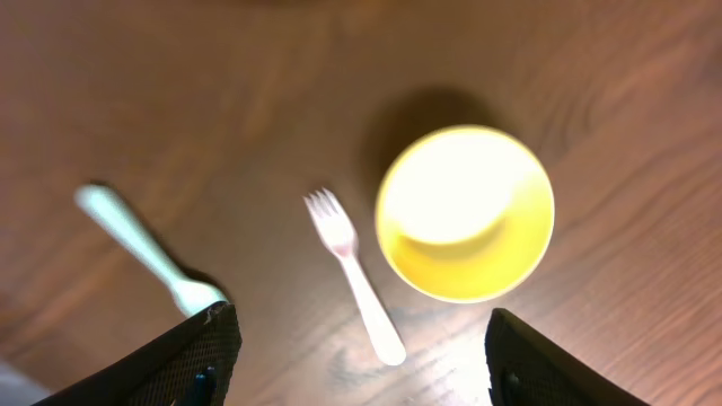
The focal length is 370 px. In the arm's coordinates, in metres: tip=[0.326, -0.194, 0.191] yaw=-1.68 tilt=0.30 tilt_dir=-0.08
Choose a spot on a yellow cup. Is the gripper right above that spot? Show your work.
Yellow cup: at (465, 203)
Where the gripper would land: (360, 214)
Error right in the picture ≈ 0.081 m
Error up in the picture ≈ 0.011 m
Picture right, in the arm's axes = (cos(yaw), sin(yaw)) = (cos(-1.68), sin(-1.68)) = (-0.109, -0.994)
Picture up, in the arm's axes = (-sin(yaw), cos(yaw)) = (0.994, -0.109)
Move = error right · picture right + error up · picture up = 0.081 · (-0.109, -0.994) + 0.011 · (0.994, -0.109) = (0.002, -0.082) m
Goal = tip + move = (0.326, -0.194) + (0.002, -0.082) = (0.328, -0.276) m
Distance to move = √(0.002² + (-0.082)²) = 0.082 m
Lined up (within 0.02 m)? 0.082 ≥ 0.02, so no
